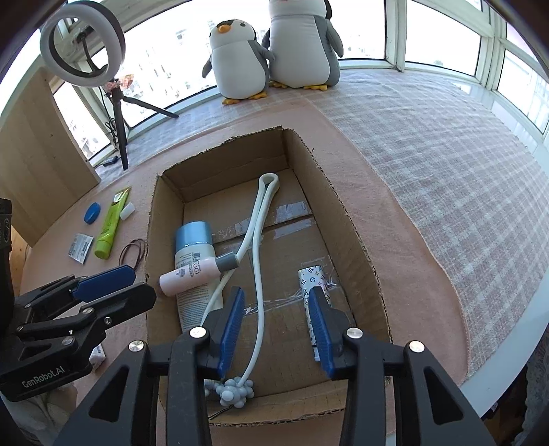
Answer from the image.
Query: How far into the scene is the spot at (x=331, y=298), counting from the camera? [cm]
Result: 17.7 centimetres
Query: 13 centimetres: is the spot at (x=185, y=334) farther than that from the camera?
Result: nope
Query: closer to camera: the spot at (x=189, y=301) or the spot at (x=406, y=112)?
Result: the spot at (x=189, y=301)
Query: Report the depth value at the spot at (x=352, y=66). [cm]
Result: 44.9 centimetres
Query: Tell me the distance from the camera to the spot at (x=208, y=120). [cm]
Result: 39.5 centimetres
Query: I want to know how far the spot at (x=185, y=334) is from the spot at (x=189, y=301). [cm]
Result: 10.6 centimetres
Query: What depth does the camera see the spot at (x=429, y=300) at? [cm]
Result: 16.2 centimetres
Query: Determine the distance from the spot at (x=208, y=120) to the spot at (x=331, y=298). [cm]
Result: 42.6 centimetres
